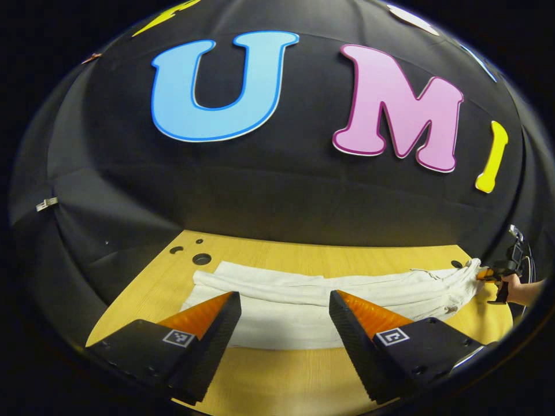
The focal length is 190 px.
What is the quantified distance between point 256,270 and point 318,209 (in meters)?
0.219

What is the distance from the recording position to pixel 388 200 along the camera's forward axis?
39.0 cm

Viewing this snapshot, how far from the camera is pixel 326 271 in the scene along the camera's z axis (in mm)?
419

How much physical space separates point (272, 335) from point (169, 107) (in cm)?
52.8

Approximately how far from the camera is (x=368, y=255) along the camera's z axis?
464mm

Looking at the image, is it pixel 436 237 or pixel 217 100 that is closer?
pixel 217 100

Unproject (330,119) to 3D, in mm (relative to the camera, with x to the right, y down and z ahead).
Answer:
(96, -187, 297)

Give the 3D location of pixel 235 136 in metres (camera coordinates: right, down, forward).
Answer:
(-0.081, -0.154, 0.322)

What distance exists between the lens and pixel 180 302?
29.6cm

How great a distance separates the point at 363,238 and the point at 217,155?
448mm

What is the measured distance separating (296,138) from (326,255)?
0.346m

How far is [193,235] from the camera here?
538mm

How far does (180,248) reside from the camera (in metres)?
0.465

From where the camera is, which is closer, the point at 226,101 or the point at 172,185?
the point at 226,101

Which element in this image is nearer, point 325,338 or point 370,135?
point 325,338

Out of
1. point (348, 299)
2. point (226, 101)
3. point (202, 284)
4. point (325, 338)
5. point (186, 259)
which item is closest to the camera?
point (348, 299)

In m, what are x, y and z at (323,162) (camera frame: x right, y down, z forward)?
(0.091, -0.103, 0.351)

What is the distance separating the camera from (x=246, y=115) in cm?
29.6

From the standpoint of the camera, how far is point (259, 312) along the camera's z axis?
0.962 ft

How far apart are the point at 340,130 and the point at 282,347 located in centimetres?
44.8

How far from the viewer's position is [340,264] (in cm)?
44.0

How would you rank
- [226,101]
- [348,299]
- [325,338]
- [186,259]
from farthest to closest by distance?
[186,259] > [226,101] > [325,338] > [348,299]

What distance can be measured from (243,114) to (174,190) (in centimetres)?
27.9
